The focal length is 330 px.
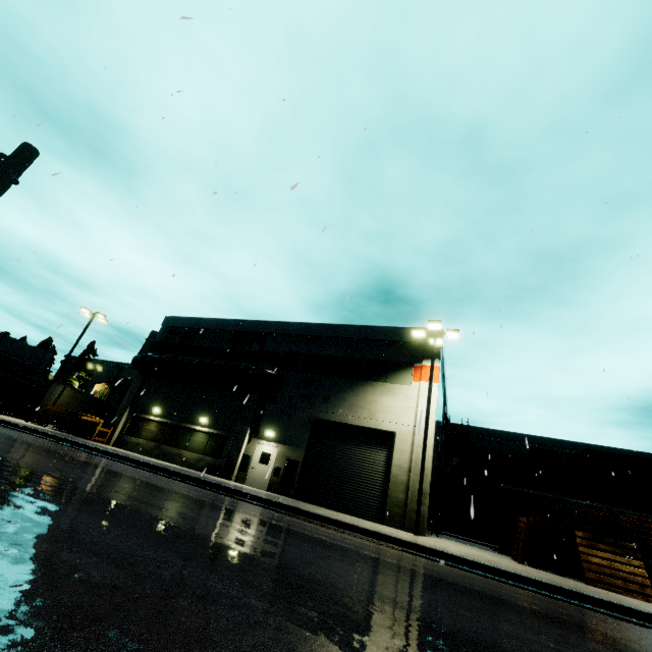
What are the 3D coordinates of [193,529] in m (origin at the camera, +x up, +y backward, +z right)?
(-3.28, -5.25, -2.14)

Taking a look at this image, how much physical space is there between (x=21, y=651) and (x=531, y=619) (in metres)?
6.75

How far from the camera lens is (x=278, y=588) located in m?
3.52

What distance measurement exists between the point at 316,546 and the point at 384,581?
191 centimetres

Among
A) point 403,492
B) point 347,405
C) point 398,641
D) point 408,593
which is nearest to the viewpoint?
point 398,641

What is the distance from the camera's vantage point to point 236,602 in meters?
2.86

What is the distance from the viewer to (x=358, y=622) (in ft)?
10.3

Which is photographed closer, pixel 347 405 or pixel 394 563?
pixel 394 563

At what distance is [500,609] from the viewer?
17.6ft

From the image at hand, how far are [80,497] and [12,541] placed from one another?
9.66 feet

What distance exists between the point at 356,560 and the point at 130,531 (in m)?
4.16

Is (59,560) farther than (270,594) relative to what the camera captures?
No

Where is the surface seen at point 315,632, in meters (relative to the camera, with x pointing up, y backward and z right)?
(-2.52, -2.69, -0.09)

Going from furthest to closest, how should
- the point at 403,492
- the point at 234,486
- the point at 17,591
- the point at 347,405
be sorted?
1. the point at 347,405
2. the point at 403,492
3. the point at 234,486
4. the point at 17,591

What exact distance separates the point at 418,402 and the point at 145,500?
568 inches

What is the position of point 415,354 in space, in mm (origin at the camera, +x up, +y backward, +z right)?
(-1699, -19766, 5405)

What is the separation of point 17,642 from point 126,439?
86.2 ft

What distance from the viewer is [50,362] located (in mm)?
77375

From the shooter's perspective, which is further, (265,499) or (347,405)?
(347,405)

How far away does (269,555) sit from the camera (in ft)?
15.9

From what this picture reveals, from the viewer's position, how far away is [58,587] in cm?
231

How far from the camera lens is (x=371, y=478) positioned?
1739 cm

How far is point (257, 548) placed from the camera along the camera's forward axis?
5098 millimetres
